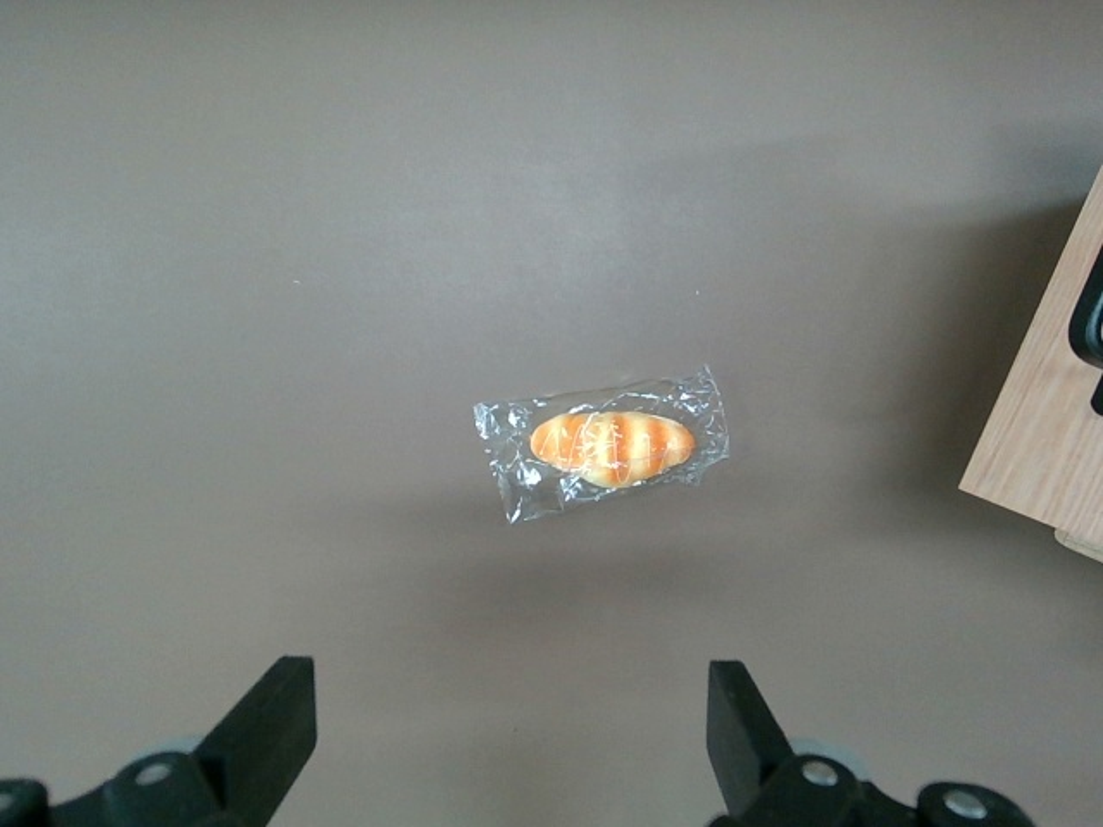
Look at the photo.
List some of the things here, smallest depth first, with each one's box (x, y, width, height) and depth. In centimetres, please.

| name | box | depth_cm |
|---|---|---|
| light wooden box | [960, 171, 143, 389] | 35.7 |
| plastic wrapped bread | [474, 367, 255, 155] | 54.7 |

